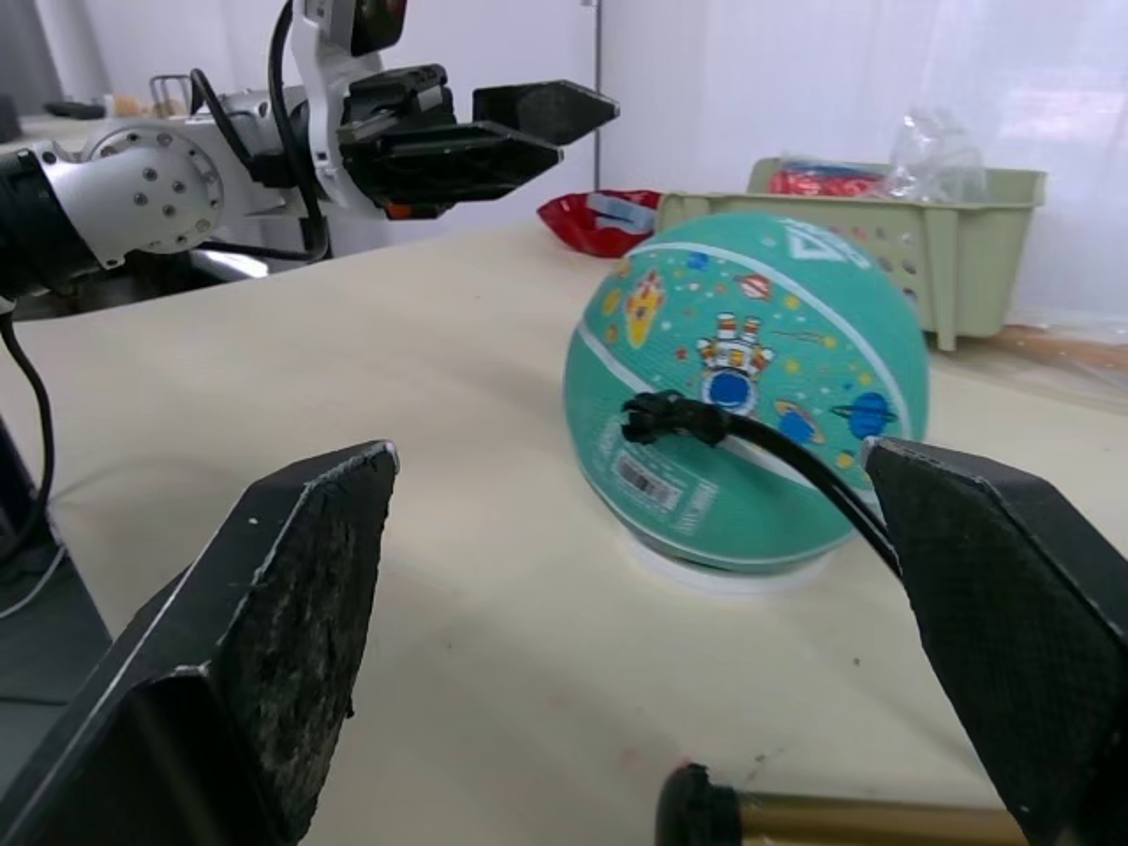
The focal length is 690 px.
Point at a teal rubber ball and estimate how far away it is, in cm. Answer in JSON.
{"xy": [758, 316], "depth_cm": 27.2}
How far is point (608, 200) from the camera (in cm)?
94.6
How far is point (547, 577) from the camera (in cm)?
34.7
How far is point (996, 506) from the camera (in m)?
0.072
